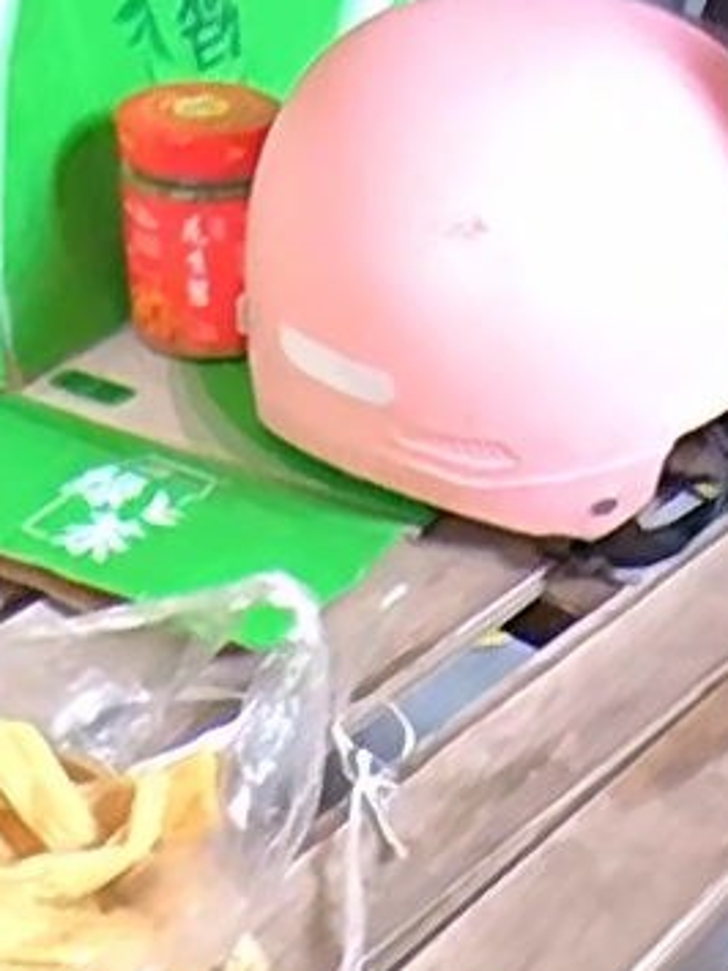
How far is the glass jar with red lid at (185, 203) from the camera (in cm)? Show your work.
Endpoints: (205, 81), (165, 353)
Physical size ≈ 12.1 cm
Size in pixels = sqrt((205 - 165)^2 + (353 - 81)^2) = 275 px
Focal length ≈ 1600 px
Depth = focal length * physical size / size in pixels = 1600 * 12.1 / 275 = 70.4 cm
